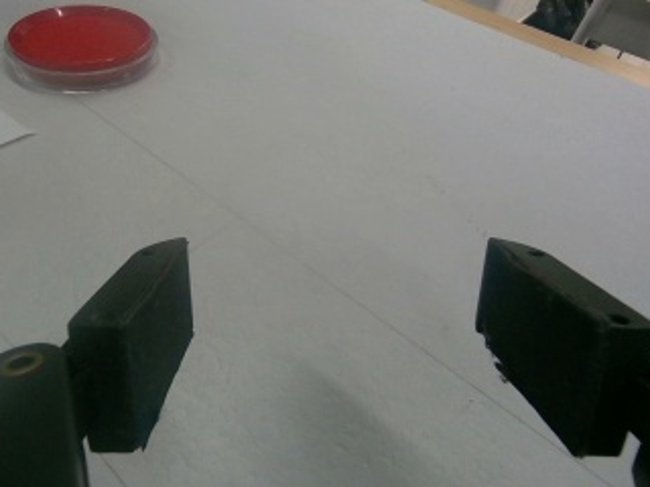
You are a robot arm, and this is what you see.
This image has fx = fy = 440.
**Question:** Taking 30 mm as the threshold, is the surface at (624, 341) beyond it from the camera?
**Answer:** yes

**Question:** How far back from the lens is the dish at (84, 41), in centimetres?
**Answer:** 23.2

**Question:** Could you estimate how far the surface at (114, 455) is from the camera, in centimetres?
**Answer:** 11.1

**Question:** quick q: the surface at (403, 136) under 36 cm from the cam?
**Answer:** yes

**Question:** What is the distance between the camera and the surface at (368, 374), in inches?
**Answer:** 5.7

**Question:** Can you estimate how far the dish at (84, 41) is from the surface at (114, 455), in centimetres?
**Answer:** 22.0

